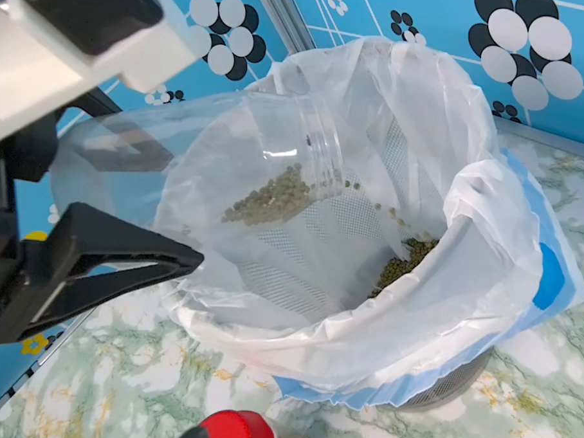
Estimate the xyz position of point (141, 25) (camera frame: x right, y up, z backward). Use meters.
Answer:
(-0.054, 0.069, -0.184)

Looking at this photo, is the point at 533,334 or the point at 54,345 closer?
the point at 533,334

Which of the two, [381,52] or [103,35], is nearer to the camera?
[103,35]

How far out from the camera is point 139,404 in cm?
65.1

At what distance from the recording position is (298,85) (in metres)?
0.368

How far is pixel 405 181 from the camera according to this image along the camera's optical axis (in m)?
0.386

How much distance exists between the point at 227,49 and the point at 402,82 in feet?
1.465

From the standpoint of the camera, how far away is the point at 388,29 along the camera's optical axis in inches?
26.83

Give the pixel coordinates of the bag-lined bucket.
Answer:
(471,296)

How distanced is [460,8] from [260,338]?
0.481 metres

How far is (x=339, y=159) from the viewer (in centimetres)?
38.4

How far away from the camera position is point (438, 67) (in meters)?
0.315

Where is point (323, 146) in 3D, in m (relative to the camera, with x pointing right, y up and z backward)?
(0.030, 0.059, -0.374)

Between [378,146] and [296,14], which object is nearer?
[378,146]

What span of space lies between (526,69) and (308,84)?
337 mm

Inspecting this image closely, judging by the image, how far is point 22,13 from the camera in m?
0.177

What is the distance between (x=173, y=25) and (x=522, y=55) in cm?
48.0

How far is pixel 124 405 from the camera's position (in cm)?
66.5
